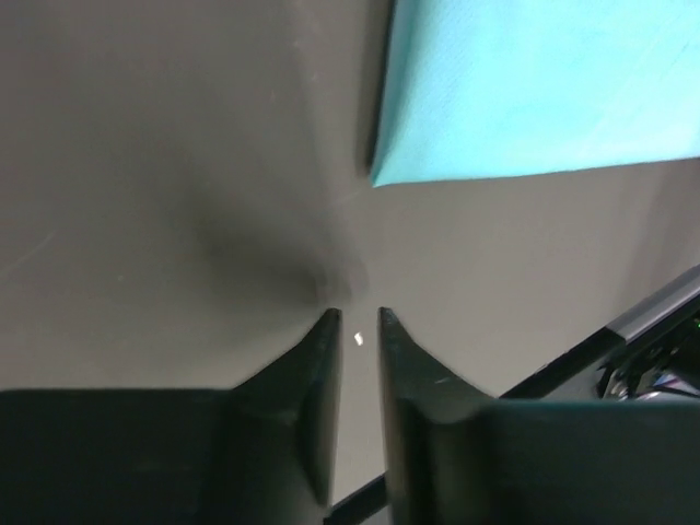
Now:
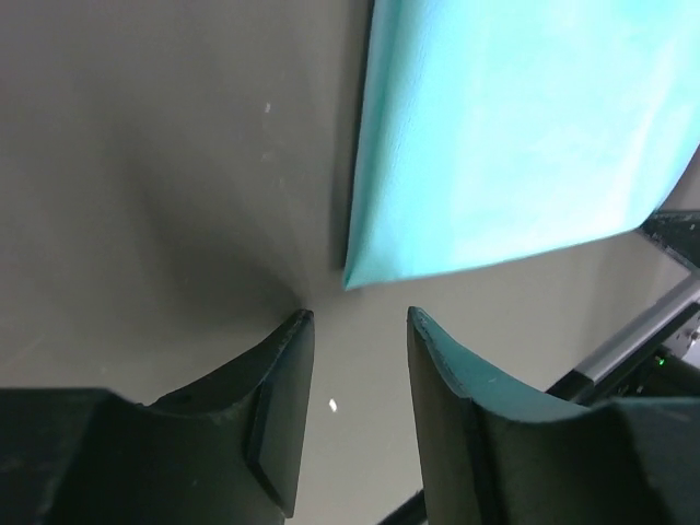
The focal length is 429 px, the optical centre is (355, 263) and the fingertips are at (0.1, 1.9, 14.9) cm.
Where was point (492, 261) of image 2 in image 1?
[540, 171]
